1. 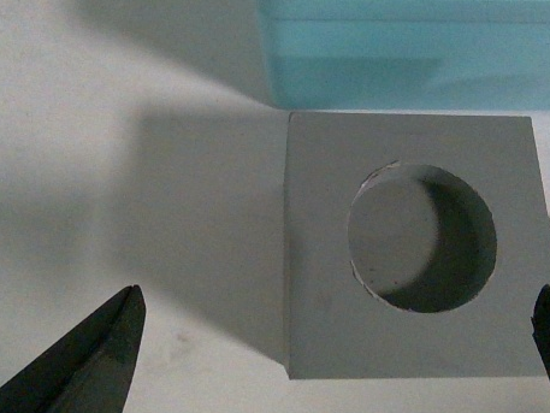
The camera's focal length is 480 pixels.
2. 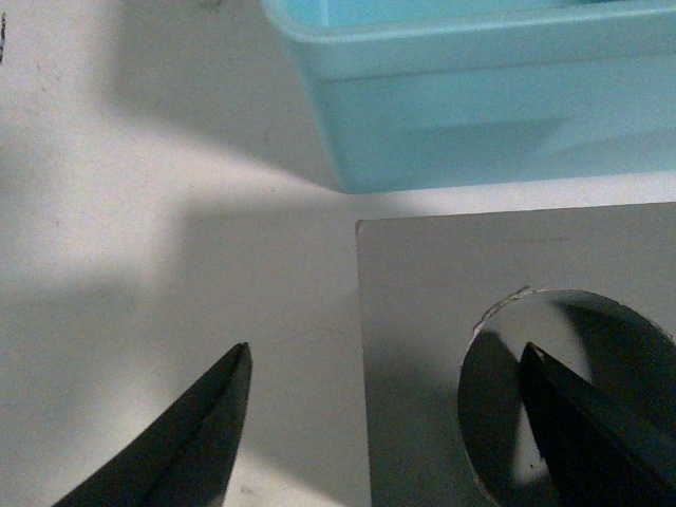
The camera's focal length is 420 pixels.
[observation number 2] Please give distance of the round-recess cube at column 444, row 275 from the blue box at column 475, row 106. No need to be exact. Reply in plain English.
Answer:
Roughly 5cm.
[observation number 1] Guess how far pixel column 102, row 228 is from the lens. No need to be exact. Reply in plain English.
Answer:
Pixel column 102, row 228 sits about 24cm away.
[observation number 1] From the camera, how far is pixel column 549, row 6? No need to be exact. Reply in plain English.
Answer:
I'd say 16cm.
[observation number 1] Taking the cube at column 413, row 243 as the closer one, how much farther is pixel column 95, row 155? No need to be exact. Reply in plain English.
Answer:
8cm, approximately.
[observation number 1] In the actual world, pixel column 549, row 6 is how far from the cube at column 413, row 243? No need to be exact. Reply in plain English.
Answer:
I get 9cm.
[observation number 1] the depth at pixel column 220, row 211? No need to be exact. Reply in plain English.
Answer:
24cm or so.
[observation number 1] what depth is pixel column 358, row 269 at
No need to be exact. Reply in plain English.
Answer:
It's roughly 16cm from the lens.
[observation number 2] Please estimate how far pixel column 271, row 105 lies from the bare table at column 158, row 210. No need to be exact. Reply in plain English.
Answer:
approx 7cm
